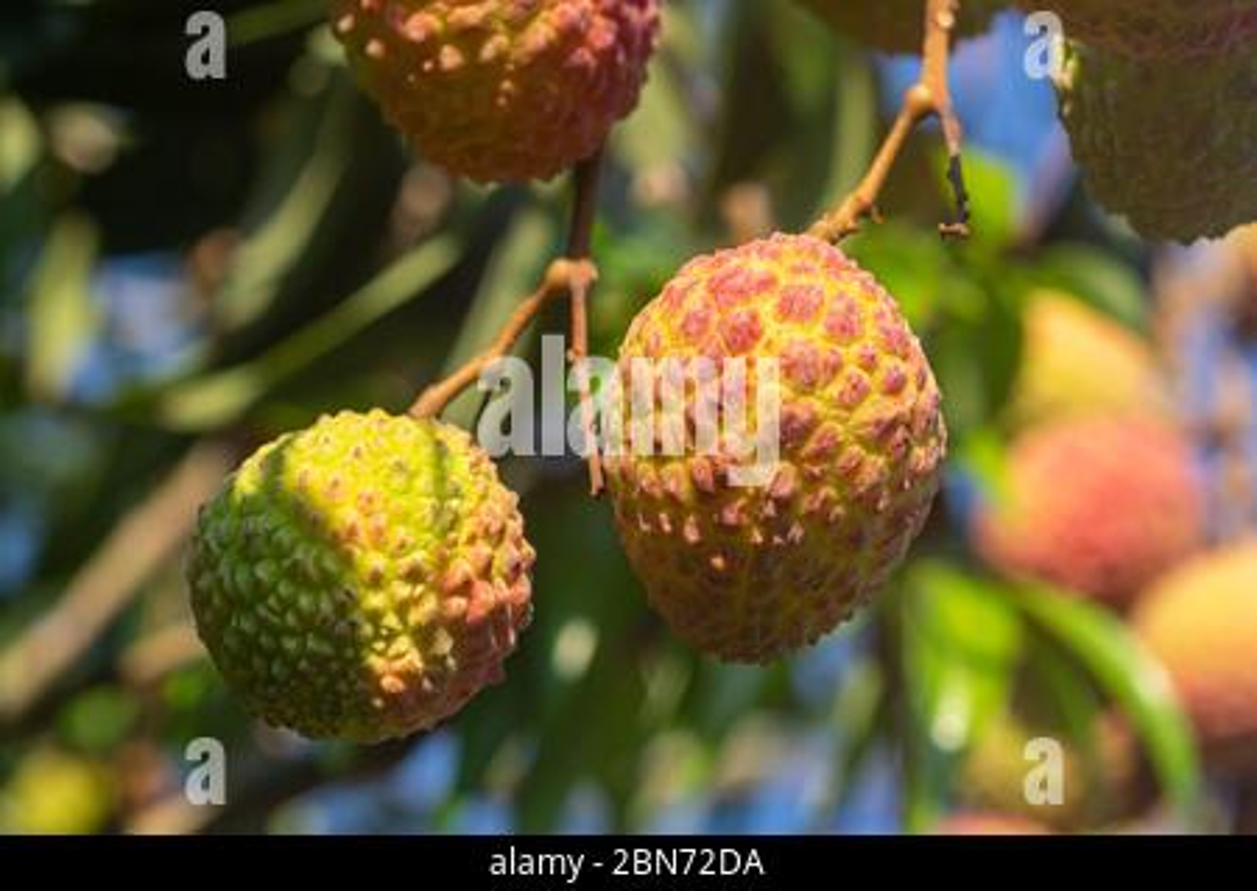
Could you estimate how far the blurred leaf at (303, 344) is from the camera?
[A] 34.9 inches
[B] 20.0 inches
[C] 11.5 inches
[B] 20.0 inches
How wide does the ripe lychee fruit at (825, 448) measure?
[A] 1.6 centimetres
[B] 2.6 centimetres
[B] 2.6 centimetres
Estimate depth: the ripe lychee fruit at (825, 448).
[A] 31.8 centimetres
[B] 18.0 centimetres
[A] 31.8 centimetres
